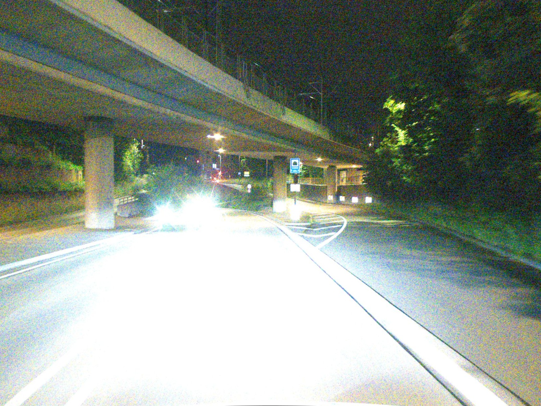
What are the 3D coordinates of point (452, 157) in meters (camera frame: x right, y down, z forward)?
(8.79, -2.10, 26.42)

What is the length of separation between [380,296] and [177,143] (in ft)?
110

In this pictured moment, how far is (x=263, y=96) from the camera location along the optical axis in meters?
31.6

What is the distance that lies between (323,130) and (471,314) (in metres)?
39.2

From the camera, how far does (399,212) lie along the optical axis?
40866 millimetres

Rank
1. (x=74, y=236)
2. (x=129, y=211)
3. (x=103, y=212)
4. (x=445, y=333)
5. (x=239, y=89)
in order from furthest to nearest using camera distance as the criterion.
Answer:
1. (x=129, y=211)
2. (x=239, y=89)
3. (x=103, y=212)
4. (x=74, y=236)
5. (x=445, y=333)

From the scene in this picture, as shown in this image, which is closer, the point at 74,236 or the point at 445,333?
the point at 445,333

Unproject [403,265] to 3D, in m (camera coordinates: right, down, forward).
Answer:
(3.05, 1.36, 12.52)

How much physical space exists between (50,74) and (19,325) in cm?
1140

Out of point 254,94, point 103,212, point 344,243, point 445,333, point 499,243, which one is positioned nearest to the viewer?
point 445,333

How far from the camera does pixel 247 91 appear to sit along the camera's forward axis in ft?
93.1

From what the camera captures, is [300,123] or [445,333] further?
[300,123]

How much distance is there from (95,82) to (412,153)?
19.2 meters

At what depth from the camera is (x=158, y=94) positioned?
23.2 m

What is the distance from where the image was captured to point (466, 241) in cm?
1878

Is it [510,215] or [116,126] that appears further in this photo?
[116,126]

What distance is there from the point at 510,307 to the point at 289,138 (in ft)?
120

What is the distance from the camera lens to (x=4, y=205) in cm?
3422

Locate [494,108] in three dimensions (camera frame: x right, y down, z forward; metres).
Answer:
(6.82, -2.75, 16.64)

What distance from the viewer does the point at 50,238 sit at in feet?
63.8

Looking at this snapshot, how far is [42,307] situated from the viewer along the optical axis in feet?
25.3

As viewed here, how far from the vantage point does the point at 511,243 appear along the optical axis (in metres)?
15.0

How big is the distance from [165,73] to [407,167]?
68.8 ft
